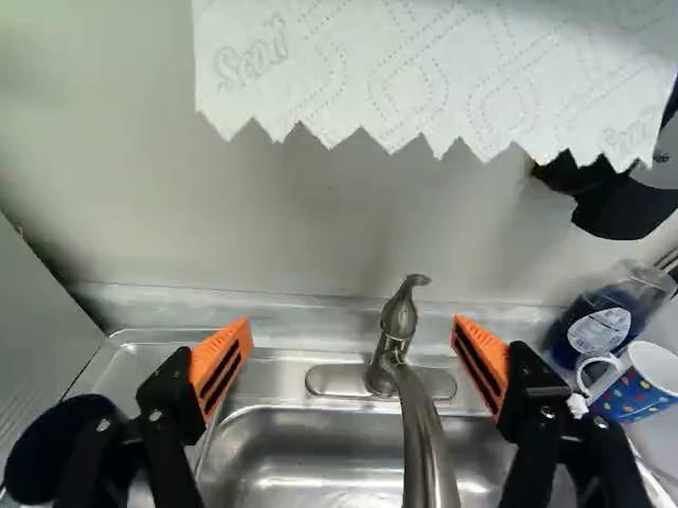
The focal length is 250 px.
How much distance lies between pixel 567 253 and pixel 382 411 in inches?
15.24

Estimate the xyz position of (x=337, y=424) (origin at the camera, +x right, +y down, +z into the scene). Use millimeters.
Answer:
(-22, 271, 428)

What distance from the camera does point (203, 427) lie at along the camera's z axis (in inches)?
4.90

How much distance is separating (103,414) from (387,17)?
38.2 centimetres

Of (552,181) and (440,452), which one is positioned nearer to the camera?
(440,452)

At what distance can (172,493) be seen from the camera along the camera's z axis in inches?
3.10

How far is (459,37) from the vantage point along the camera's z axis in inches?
3.58

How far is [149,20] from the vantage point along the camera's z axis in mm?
223

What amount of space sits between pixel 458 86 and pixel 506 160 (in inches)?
10.44

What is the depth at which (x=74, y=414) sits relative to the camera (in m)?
0.24

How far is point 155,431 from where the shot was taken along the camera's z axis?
98mm

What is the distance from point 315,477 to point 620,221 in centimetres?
61.2

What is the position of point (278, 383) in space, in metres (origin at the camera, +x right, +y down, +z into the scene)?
(-0.122, 0.203, 0.431)

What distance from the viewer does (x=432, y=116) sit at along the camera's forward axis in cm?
9.7

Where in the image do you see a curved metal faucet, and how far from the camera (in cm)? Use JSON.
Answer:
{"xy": [423, 428], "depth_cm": 21.0}

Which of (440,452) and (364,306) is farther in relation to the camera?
(364,306)

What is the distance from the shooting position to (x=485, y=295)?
465 millimetres

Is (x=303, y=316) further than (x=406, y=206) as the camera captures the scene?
Yes
